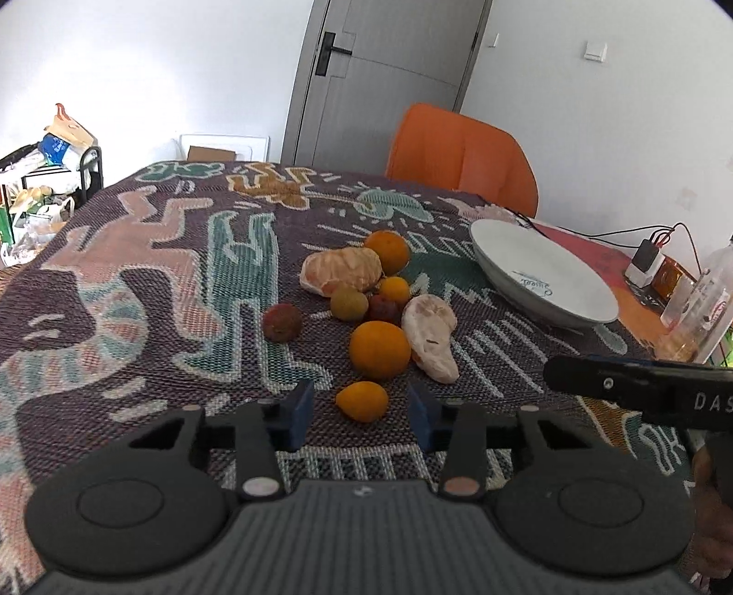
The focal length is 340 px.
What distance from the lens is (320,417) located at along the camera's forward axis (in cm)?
17.8

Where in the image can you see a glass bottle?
(707, 306)

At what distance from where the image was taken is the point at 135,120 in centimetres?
125.4

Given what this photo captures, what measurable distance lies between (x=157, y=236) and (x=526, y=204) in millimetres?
908

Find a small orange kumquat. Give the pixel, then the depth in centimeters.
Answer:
(362, 401), 17.9 centimeters

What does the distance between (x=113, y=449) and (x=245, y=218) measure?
308 millimetres

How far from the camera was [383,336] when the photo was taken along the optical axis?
0.676 ft

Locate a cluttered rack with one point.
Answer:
[44,182]

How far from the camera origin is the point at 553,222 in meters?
1.100

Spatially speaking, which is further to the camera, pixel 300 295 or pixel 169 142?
pixel 169 142

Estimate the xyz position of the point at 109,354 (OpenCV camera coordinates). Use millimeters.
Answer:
(-159, 34, 166)

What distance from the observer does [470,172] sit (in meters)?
0.880

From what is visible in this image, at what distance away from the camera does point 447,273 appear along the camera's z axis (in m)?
0.343

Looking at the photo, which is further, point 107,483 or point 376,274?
point 376,274

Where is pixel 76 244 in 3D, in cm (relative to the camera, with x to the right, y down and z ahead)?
(-27.6, -5.3, 23.7)

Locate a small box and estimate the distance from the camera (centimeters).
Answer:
[647,263], 56.0 centimeters

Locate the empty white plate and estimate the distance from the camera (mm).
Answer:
(550,279), 400 mm

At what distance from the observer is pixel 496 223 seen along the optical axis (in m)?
0.420

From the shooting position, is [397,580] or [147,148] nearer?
[397,580]

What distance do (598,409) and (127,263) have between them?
1.356 feet

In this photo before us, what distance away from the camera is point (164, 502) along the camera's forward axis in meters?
0.047

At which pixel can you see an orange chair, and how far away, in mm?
[463,152], 864 mm

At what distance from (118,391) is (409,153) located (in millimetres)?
771
